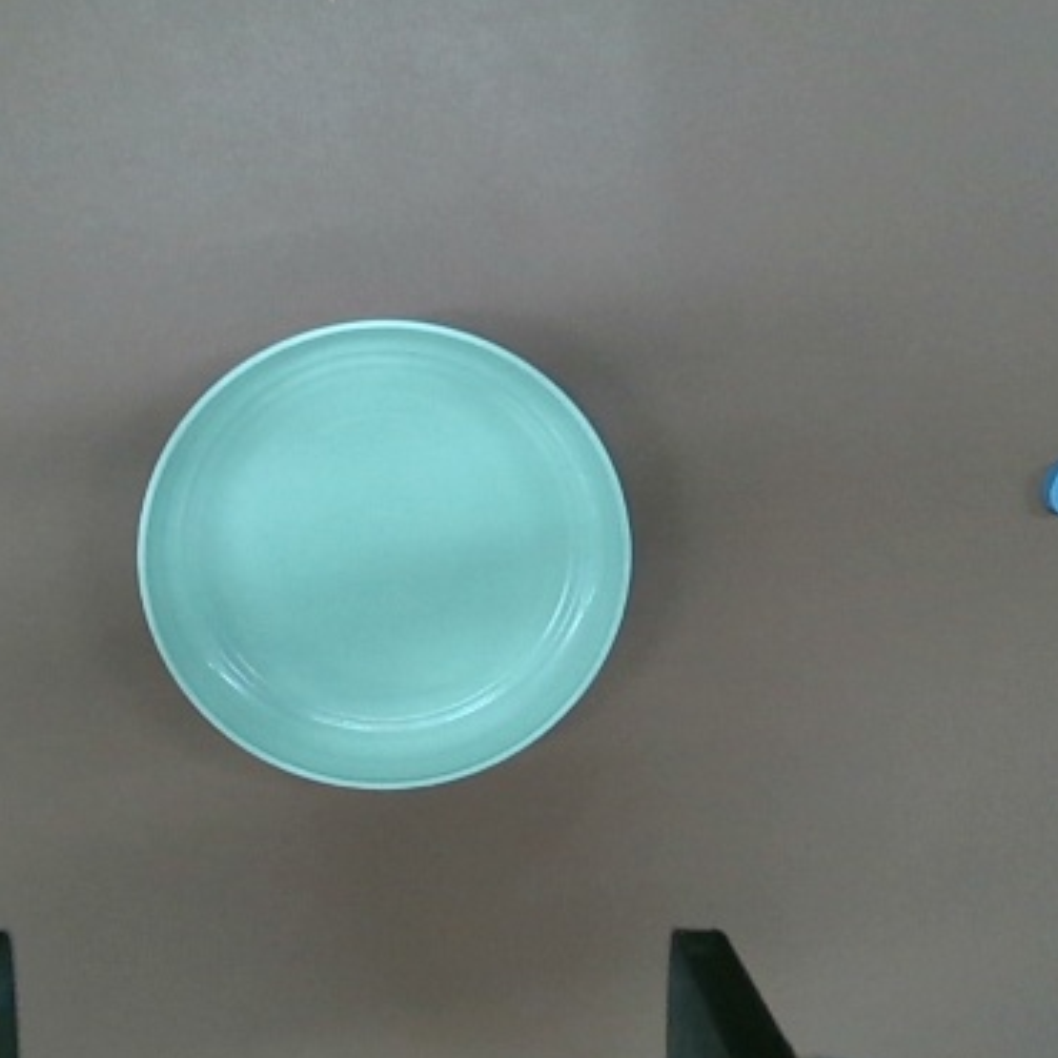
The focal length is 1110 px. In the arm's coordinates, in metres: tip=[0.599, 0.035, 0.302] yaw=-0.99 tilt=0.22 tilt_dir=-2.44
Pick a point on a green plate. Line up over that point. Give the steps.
Green plate: at (384, 524)
Spot straight below the gripper: (366, 459)
Offset right in the image ≈ 0.007 m
Offset up in the image ≈ -0.028 m
Image right, in the arm's axes = (cos(yaw), sin(yaw)) = (cos(-0.99), sin(-0.99)) = (0.549, -0.836)
Image up, in the arm's axes = (-sin(yaw), cos(yaw)) = (0.836, 0.549)
Move = offset right * image right + offset up * image up = 0.007 * (0.549, -0.836) + (-0.028) * (0.836, 0.549) = (-0.020, -0.021) m
Target = tip + move = (0.599, 0.035) + (-0.020, -0.021) = (0.579, 0.014) m
Length of the move = sqrt((-0.020)^2 + (-0.021)^2) = 0.029 m
Lined up before moving (within 0.02 m)? 0.029 >= 0.02, so no
